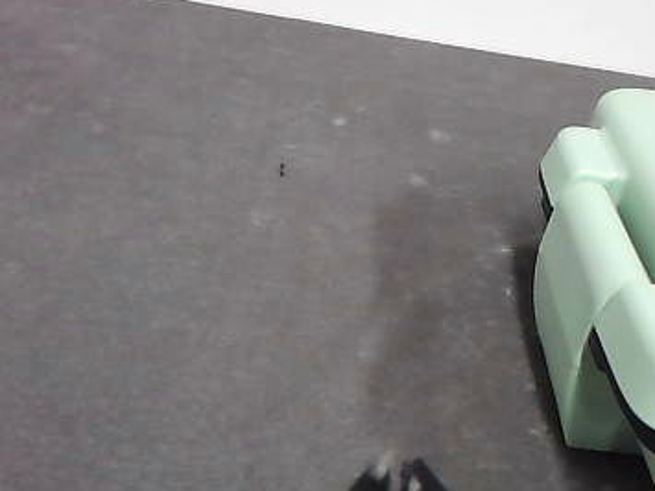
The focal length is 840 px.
Would you say point (488, 107) or point (528, 41) is farther from the camera?
point (528, 41)
Depth to point (19, 56), please. Report lengths in millimetres. Just the number.
554
What depth does the camera see point (294, 320) at in millimetres? Just the number.
349
Depth to point (185, 399), please. Report lengths in millimetres. Just the number.
300
Along the viewing direction, how far away is point (521, 251) in millimetres? Just the number.
423
Is it more than 200 mm from the camera to point (224, 250)? (yes/no)
yes
How far is point (521, 251) located from point (528, 41) in millimetres? Just the number.
340
